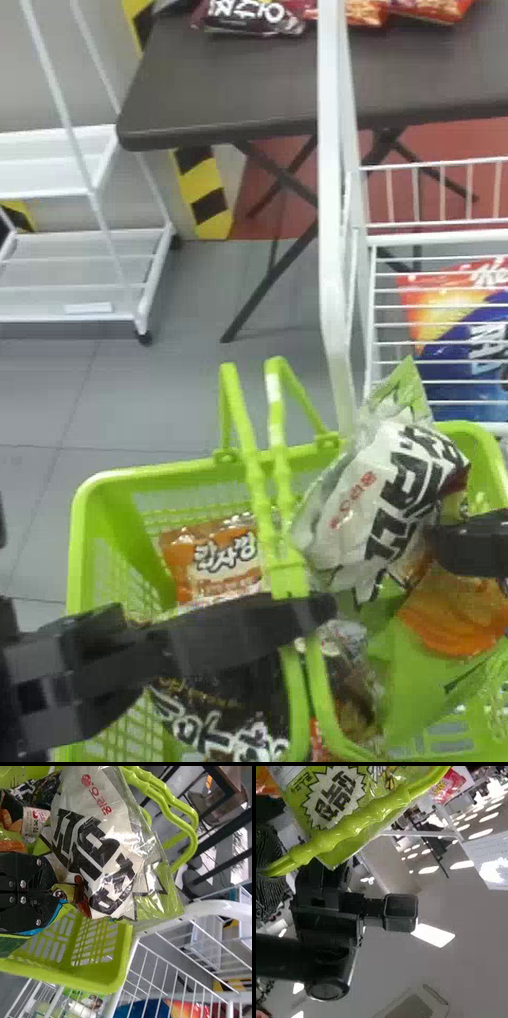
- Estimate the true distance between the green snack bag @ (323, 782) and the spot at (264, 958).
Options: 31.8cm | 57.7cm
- 31.8cm
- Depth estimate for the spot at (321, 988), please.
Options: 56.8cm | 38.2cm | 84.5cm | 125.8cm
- 38.2cm
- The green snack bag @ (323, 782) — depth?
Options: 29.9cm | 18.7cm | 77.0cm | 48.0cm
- 18.7cm
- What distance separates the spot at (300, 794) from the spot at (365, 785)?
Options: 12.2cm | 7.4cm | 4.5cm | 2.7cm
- 4.5cm
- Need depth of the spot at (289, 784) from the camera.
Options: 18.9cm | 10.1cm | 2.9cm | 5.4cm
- 18.9cm
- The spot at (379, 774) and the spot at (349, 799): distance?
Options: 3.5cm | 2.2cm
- 3.5cm
